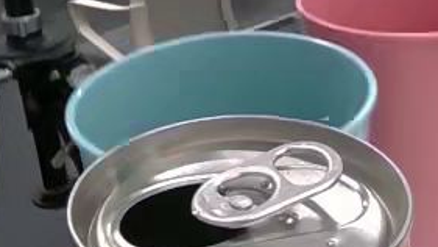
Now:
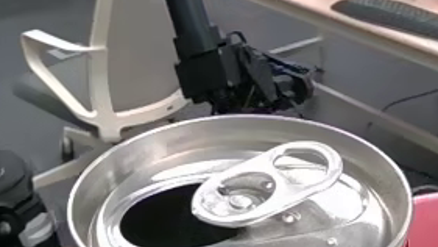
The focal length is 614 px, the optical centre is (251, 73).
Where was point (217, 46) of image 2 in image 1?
out of view
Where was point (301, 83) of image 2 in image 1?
out of view
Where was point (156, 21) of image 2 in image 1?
out of view
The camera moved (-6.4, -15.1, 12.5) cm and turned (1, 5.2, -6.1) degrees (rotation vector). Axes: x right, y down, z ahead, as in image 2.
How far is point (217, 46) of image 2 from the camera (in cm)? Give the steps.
In image 1: out of view, so can't triangulate
Depth by eye: about 51.2 cm
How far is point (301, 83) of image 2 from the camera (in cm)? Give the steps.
In image 1: out of view, so can't triangulate
Depth by eye: about 68.9 cm
